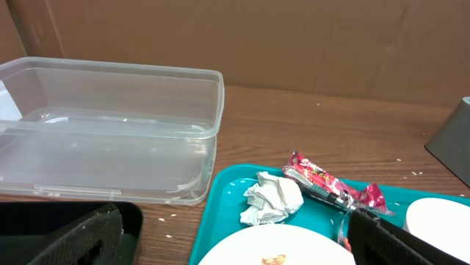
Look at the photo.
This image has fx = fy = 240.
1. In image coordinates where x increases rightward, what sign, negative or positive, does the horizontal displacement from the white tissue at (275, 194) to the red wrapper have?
positive
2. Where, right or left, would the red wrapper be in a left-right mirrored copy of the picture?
left
